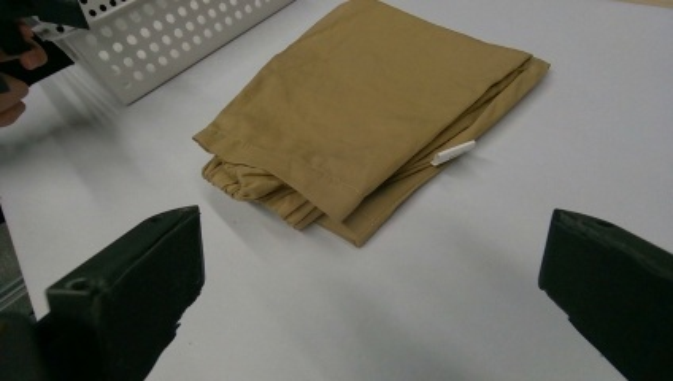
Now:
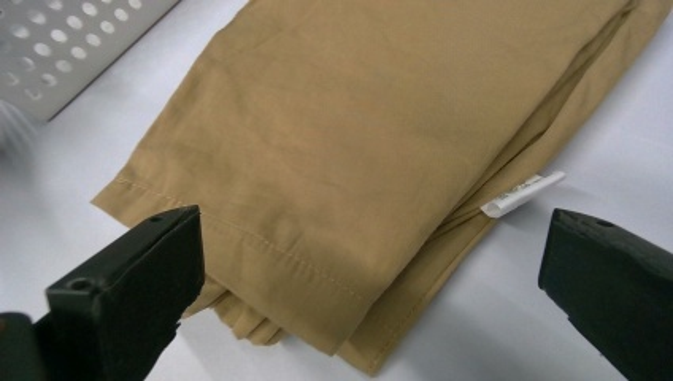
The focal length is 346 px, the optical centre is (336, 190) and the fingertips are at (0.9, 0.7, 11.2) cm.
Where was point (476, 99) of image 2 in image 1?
[432, 105]
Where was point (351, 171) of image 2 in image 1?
[356, 136]
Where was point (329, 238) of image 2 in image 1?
[342, 164]
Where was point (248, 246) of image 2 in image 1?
[294, 164]
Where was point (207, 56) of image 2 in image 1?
[268, 68]
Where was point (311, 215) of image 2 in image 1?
[332, 154]
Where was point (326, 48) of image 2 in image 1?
[345, 72]
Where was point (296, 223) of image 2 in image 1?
[322, 156]
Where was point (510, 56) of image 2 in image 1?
[454, 85]
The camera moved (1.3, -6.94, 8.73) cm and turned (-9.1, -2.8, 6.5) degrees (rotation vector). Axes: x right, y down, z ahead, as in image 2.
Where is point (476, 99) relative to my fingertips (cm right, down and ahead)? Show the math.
Match in image 1: (432, 105)
Lens distortion: small
Without the rotation = (432, 105) rotated by (9.1, 2.8, -6.5) degrees = (442, 30)
Disparity in y = 30 - 99 = -69 px
Pixels from centre = 30 - 190 = -160 px
Depth = (focal length * move down - pixels from centre * move ahead) / disparity = (346 * (-6.94) - (-160) * 8.73) / (-69) = (-2401.24 - (-1396.8)) / (-69) = -1004.44 / (-69) = 14.6 cm
Right of the camera = (x - centre x) * depth / focal length = (476 - 336) * 14.6 / 346 = 5.9 cm
Down from the camera = (y - centre y) * depth / focal length = (99 - 190) * 14.6 / 346 = -3.8 cm
From the fingertips = (right, down, depth) - fingertips = (5.9, -3.8, 14.6) - (0.9, 0.7, 11.2) = (5.0, -4.5, 3.4) cm
If I closed now, would that point be between the fingertips? no
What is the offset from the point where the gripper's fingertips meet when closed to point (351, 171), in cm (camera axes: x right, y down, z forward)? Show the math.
Match in image 1: (356, 136)
Lens distortion: small
Without the rotation = (356, 136) rotated by (9.1, 2.8, -6.5) degrees = (364, 75)
Disparity in y = 75 - 171 = -96 px
Pixels from centre = 75 - 190 = -115 px
Depth = (focal length * move down - pixels from centre * move ahead) / disparity = (346 * (-6.94) - (-115) * 8.73) / (-96) = (-2401.24 - (-1003.95)) / (-96) = -1397.29 / (-96) = 14.6 cm
Right of the camera = (x - centre x) * depth / focal length = (351 - 336) * 14.6 / 346 = 0.6 cm
Down from the camera = (y - centre y) * depth / focal length = (171 - 190) * 14.6 / 346 = -0.8 cm
From the fingertips = (right, down, depth) - fingertips = (0.6, -0.8, 14.6) - (0.9, 0.7, 11.2) = (-0.3, -1.5, 3.4) cm
If I closed now, would that point be between the fingertips? no
